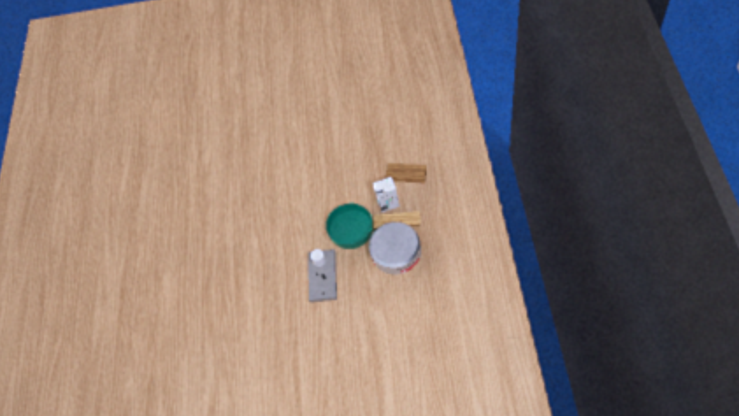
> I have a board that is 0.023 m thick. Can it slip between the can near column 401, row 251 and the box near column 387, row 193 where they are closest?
yes
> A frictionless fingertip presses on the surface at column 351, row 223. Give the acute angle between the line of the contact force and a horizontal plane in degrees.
90°
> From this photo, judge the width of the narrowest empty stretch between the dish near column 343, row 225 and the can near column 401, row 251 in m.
0.009 m
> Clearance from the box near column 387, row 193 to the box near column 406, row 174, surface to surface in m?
0.028 m
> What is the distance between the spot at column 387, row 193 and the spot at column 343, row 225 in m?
0.100 m
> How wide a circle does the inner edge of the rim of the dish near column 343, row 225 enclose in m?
0.079 m
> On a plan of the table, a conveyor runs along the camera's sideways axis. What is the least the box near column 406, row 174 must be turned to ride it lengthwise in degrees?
9°
